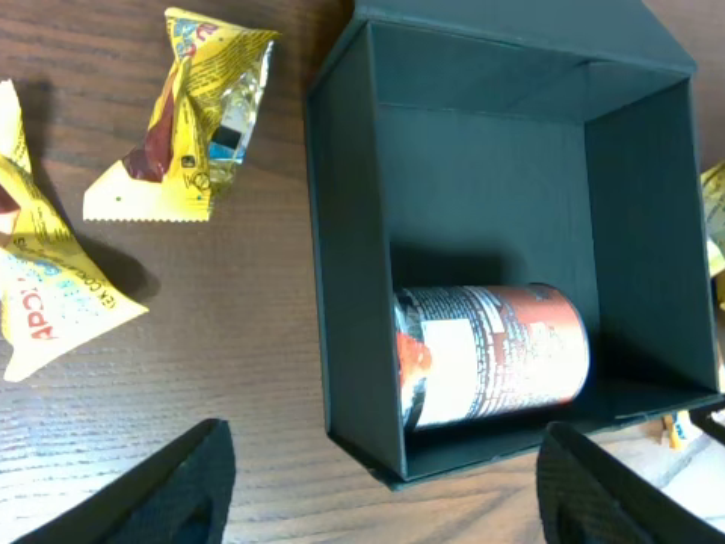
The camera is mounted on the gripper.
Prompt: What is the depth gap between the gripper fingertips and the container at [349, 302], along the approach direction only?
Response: 0.122 m

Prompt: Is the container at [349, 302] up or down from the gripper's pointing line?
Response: down

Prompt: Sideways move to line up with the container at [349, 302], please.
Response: 0.015 m to the left

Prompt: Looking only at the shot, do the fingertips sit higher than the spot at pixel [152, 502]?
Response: yes

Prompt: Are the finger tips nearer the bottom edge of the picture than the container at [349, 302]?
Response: yes

